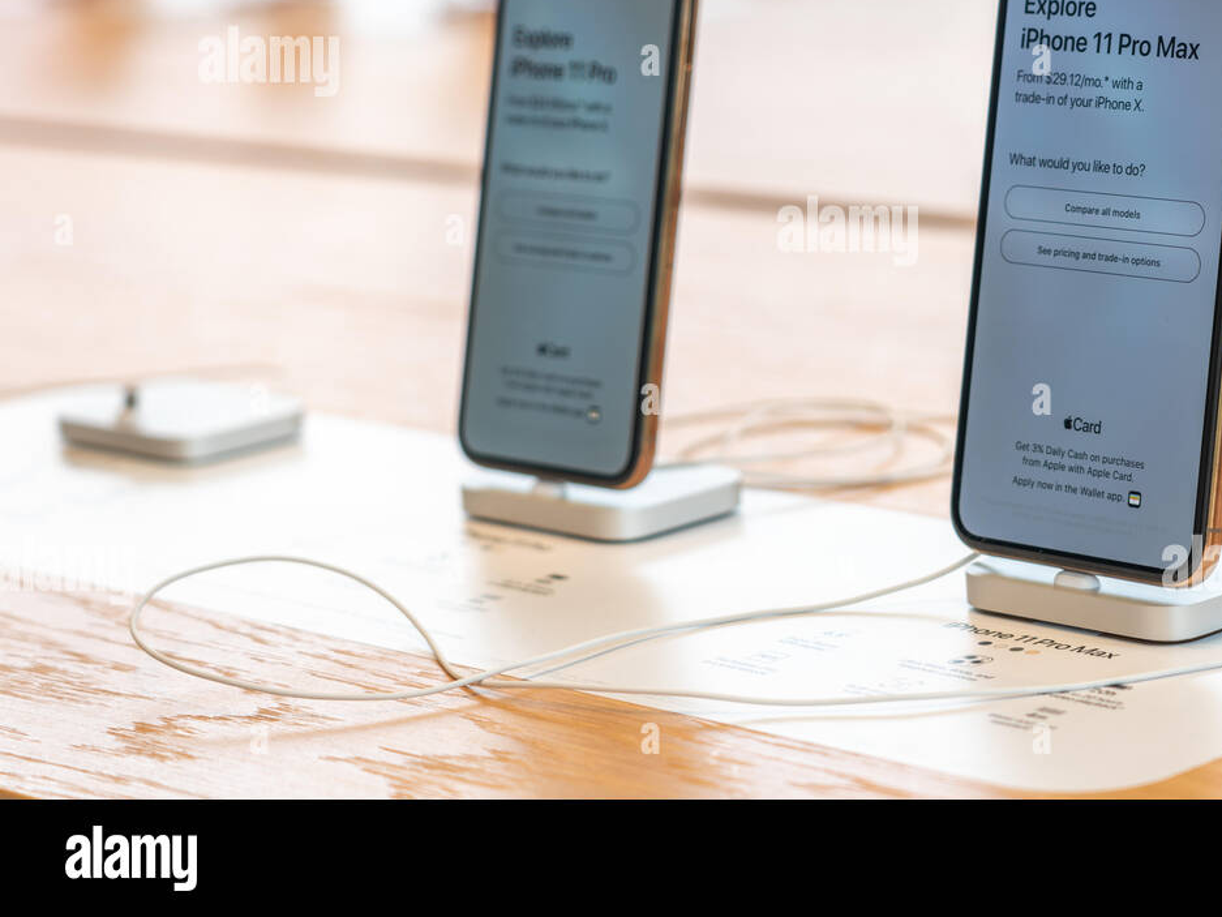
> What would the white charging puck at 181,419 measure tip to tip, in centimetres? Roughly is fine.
7 centimeters
